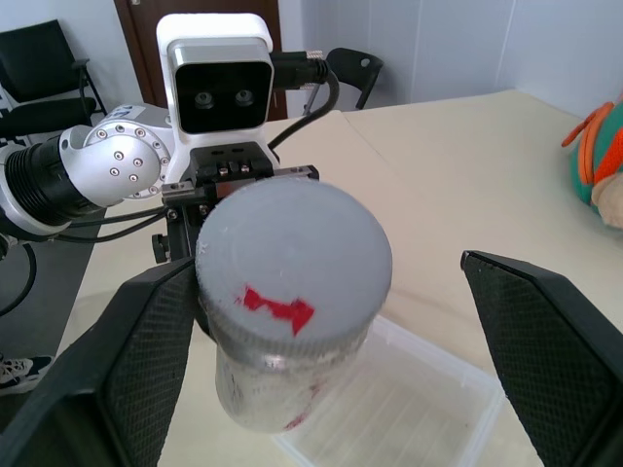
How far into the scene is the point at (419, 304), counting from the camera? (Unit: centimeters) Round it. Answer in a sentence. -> The camera sees the point at (419, 304) at a depth of 33 cm.
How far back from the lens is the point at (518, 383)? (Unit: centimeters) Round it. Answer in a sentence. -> Looking through the camera, the point at (518, 383) is about 8 cm away.
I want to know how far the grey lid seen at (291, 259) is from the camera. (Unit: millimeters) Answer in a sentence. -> Relative to the camera, the grey lid seen at (291, 259) sits at a depth of 91 mm.
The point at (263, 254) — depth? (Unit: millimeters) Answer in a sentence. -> The distance from the camera to the point at (263, 254) is 91 mm.
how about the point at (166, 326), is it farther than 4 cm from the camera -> Yes.
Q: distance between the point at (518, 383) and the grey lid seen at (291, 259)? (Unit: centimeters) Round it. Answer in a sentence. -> The point at (518, 383) and the grey lid seen at (291, 259) are 5 cm apart.
